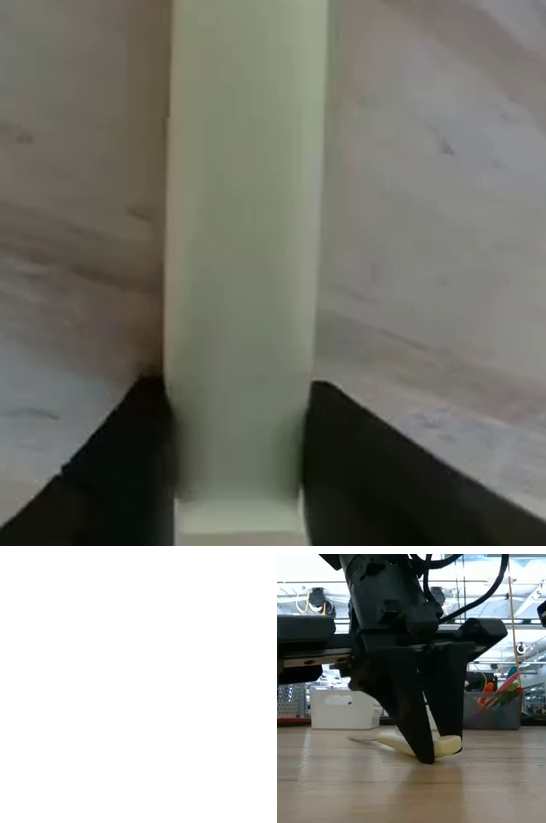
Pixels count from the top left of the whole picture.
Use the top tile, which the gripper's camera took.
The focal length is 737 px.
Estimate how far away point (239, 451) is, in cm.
9.4
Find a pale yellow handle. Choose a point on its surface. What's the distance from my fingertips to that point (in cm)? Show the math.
Where the fingertips would meet: pixel (234, 408), depth ≈ 11.0 cm
Pale yellow handle: pixel (248, 136), depth ≈ 8.6 cm
Forward = object depth - fingertip depth = 8.6 - 11.0 = -2.4 cm
Right of the fingertips ≈ -0.1 cm
Down from the fingertips ≈ -3.6 cm
Total distance = sqrt(forward^2 + right^2 + down^2) = sqrt((-2.4)^2 + (-0.1)^2 + (-3.6)^2) = 4.3 cm
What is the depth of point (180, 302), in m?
0.09
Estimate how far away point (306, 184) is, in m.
0.09
